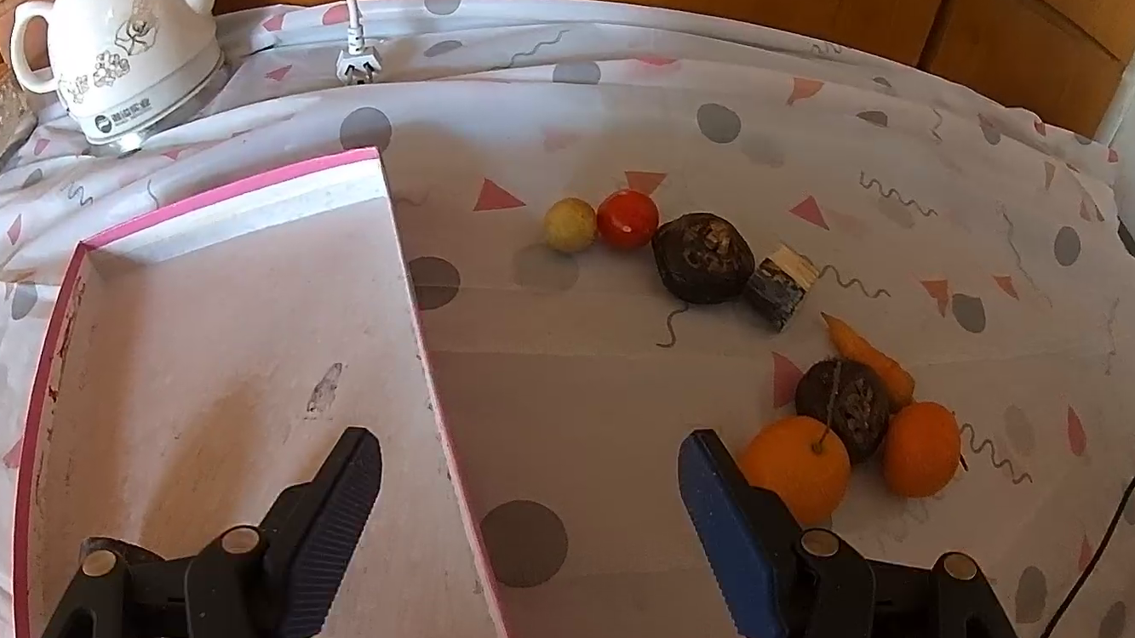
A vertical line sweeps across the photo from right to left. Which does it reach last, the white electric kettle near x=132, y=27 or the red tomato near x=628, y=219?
The white electric kettle.

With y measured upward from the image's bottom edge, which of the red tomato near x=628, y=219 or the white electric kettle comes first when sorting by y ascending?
The red tomato.

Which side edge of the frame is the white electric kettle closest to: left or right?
Left.

